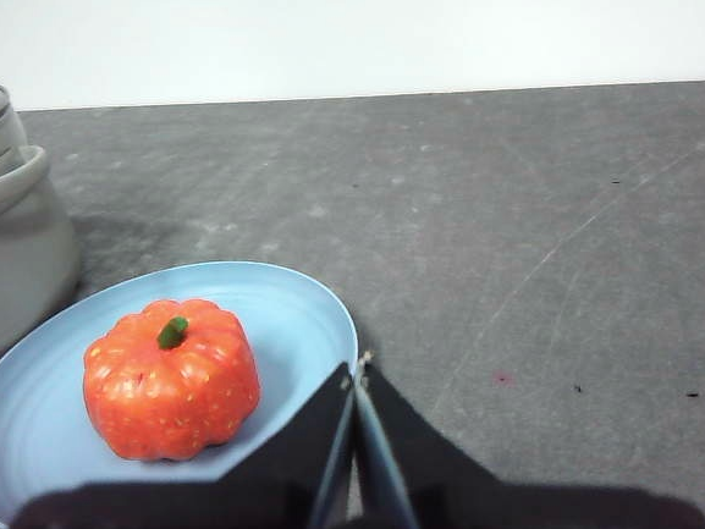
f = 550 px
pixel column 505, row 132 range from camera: 583 millimetres
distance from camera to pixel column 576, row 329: 315 millimetres
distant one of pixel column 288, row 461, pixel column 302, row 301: Pixel column 302, row 301
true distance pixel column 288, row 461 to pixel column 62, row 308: 329 millimetres
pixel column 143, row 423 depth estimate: 235 millimetres
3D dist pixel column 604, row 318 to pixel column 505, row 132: 315 millimetres
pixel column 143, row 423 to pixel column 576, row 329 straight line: 233 millimetres
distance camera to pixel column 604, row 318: 319 millimetres
